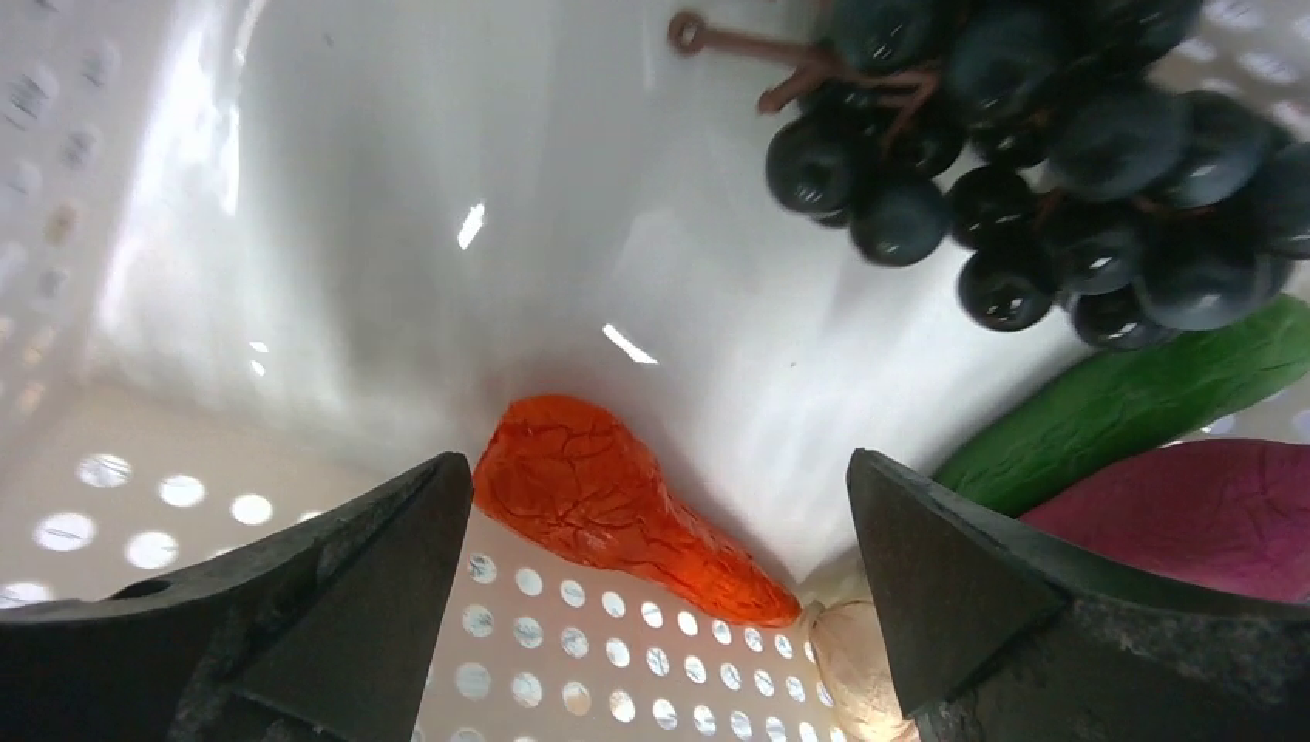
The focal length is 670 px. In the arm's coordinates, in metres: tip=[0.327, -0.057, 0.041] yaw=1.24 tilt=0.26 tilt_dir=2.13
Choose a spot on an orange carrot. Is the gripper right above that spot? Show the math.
Orange carrot: at (570, 487)
Where the gripper would land: (637, 368)
Error right in the picture ≈ -0.020 m
Error up in the picture ≈ -0.015 m
Picture right, in the arm's axes = (cos(yaw), sin(yaw)) = (cos(1.24), sin(1.24)) = (0.325, 0.946)
Picture up, in the arm's axes = (-sin(yaw), cos(yaw)) = (-0.946, 0.325)
Move = error right * picture right + error up * picture up = -0.020 * (0.325, 0.946) + (-0.015) * (-0.946, 0.325) = (0.008, -0.024) m
Target = tip + move = (0.327, -0.057) + (0.008, -0.024) = (0.335, -0.081) m
Length of the move = sqrt(0.008^2 + (-0.024)^2) = 0.025 m
Lined up (within 0.02 m)? 0.025 >= 0.02, so no
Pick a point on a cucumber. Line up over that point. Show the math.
Cucumber: at (1130, 401)
Where the gripper would land: (637, 368)
Error right in the picture ≈ 0.136 m
Error up in the picture ≈ -0.015 m
Picture right, in the arm's axes = (cos(yaw), sin(yaw)) = (cos(1.24), sin(1.24)) = (0.325, 0.946)
Picture up, in the arm's axes = (-sin(yaw), cos(yaw)) = (-0.946, 0.325)
Move = error right * picture right + error up * picture up = 0.136 * (0.325, 0.946) + (-0.015) * (-0.946, 0.325) = (0.058, 0.124) m
Target = tip + move = (0.327, -0.057) + (0.058, 0.124) = (0.385, 0.067) m
Length of the move = sqrt(0.058^2 + 0.124^2) = 0.137 m
Already lined up (within 0.02 m)? 0.137 >= 0.02, so no
